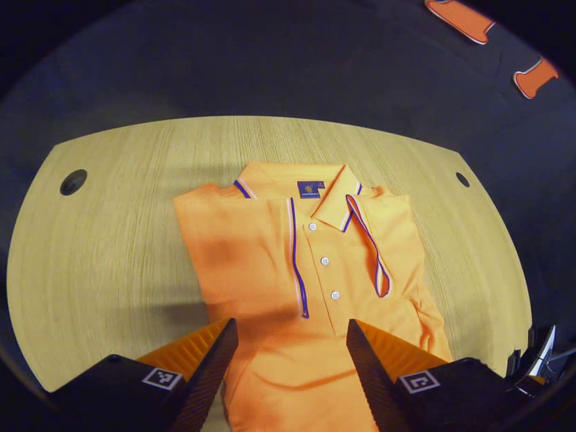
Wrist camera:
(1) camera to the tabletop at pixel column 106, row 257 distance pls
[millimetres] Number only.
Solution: 192
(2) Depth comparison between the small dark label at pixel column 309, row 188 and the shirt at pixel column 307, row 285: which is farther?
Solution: small dark label
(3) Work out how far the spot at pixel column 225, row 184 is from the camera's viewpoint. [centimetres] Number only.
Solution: 28.9
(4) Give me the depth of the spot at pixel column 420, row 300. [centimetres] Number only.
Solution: 23.4
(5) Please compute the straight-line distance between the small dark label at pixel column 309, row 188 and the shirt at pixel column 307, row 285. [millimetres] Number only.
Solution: 153
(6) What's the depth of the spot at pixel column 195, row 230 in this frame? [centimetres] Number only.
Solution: 23.6
